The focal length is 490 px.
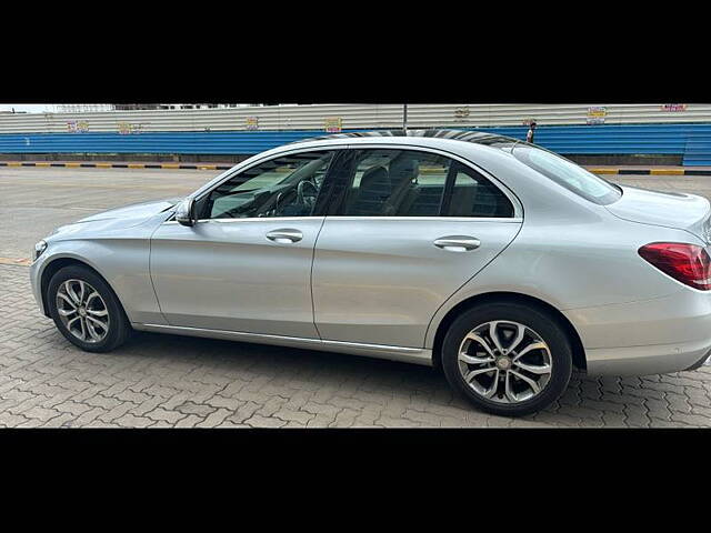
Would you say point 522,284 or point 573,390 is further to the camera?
point 573,390

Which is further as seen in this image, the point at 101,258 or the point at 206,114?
the point at 206,114

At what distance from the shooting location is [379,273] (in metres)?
2.87

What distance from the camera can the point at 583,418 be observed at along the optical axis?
284cm

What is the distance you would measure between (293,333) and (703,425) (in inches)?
95.0

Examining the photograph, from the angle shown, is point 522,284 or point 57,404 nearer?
point 522,284

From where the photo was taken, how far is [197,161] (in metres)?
22.5

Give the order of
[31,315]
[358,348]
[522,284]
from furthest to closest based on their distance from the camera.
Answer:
[31,315] → [358,348] → [522,284]

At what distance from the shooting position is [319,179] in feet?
10.4

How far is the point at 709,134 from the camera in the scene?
600 inches

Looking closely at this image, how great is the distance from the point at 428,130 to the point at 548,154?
0.82m

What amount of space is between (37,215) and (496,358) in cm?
1045

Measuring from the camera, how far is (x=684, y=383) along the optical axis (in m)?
3.19

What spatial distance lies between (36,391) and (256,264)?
172cm

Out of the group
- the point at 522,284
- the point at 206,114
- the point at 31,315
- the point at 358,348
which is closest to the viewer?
the point at 522,284

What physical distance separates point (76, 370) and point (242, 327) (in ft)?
4.33

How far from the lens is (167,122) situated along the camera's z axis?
902 inches

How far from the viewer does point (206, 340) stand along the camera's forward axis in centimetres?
399

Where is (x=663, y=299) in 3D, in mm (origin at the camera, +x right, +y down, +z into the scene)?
(1527, 162, 2443)

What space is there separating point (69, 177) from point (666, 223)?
2088 cm

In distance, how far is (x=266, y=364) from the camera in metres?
3.56

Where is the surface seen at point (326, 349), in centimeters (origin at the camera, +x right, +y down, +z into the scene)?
(-19, 53, 318)

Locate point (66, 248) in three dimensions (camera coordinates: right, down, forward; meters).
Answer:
(-2.15, -0.14, 3.67)
